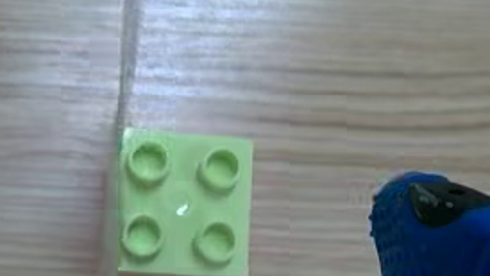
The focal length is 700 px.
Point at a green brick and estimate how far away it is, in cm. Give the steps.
Position in the image: (185, 185)
Endpoints: (181, 275), (187, 135)
Span in the image = sqrt((187 - 181)^2 + (275 - 135)^2) = 140 px
Real span: about 3.1 cm
Distance = focal length * real span / span in the image = 700 * 3.1 / 140 = 15.5 cm
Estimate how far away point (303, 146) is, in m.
0.207
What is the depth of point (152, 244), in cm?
15.6
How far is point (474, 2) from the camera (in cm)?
22.6
